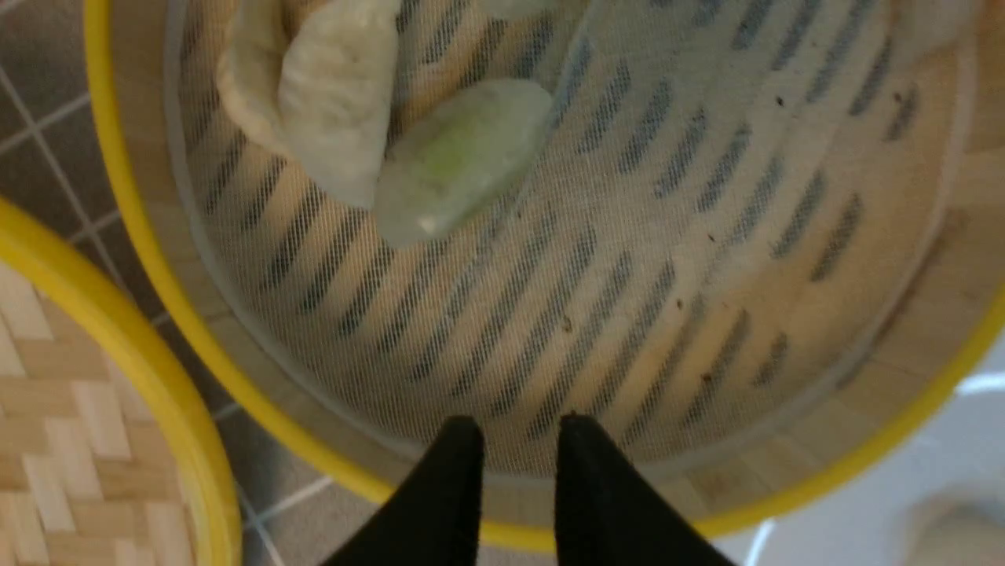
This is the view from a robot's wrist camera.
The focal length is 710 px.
**Measure the pale green dumpling at (462, 156) for me, longest side. Measure in centimeters.**
6.3cm

**Give your best guess for how wide the pale green dumpling at (462, 156) is. Measure in centimeters.**
3.0cm

**what is distance of the steamer basket at (769, 360) to the camera
Measure in centimeters.**
22.0cm

**what depth is the pale green dumpling at (462, 156) at
Measure in centimeters.**
20.5cm

